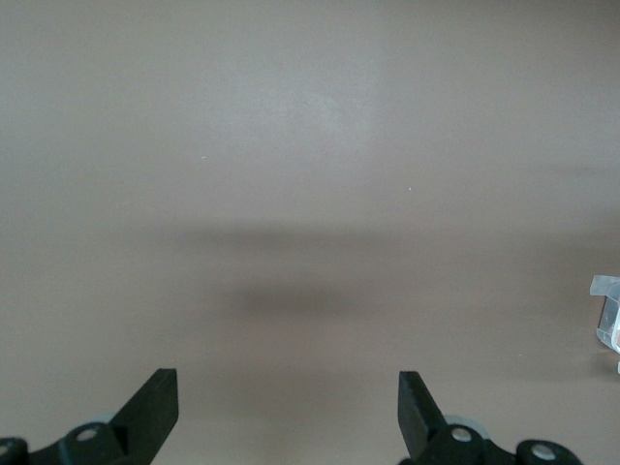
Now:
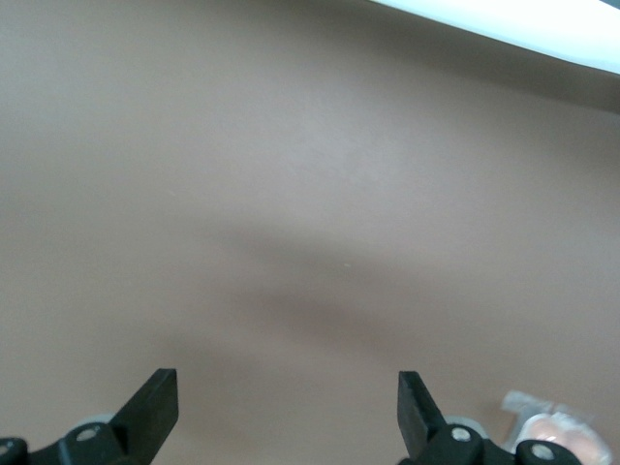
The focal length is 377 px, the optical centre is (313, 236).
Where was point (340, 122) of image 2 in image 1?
[375, 35]
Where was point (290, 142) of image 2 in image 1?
[325, 71]
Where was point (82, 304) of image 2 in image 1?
[140, 307]
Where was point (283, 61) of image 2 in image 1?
out of view
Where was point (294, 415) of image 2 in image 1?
[391, 359]
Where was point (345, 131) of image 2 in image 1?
[382, 44]
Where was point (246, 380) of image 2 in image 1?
[335, 338]
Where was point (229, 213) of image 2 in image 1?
[276, 166]
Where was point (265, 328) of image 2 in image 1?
[344, 279]
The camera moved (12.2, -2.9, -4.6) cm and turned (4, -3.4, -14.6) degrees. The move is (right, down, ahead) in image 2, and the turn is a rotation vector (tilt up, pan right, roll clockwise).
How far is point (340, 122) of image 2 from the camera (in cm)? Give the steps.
Same point in image 1: (375, 35)
Lens distortion: small
Without the rotation = (375, 35) rotated by (-4, 3.4, 14.6) degrees = (440, 89)
Disparity in x = 440 - 340 = 100 px
Pixels from centre = 440 - 313 = 127 px
Depth = (focal length · move right - pixels from centre · move ahead) / disparity = (377 · 12.2 - 127 · (-4.6)) / 100 = (4599.4 - (-584.2)) / 100 = 5183.6 / 100 = 51.8 cm
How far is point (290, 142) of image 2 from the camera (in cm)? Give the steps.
Same point in image 1: (325, 71)
Lens distortion: small
Without the rotation = (325, 71) rotated by (-4, 3.4, 14.6) degrees = (384, 111)
Disparity in x = 384 - 290 = 94 px
Pixels from centre = 384 - 313 = 71 px
Depth = (focal length · move right - pixels from centre · move ahead) / disparity = (377 · 12.2 - 71 · (-4.6)) / 94 = (4599.4 - (-326.6)) / 94 = 4926 / 94 = 52.4 cm
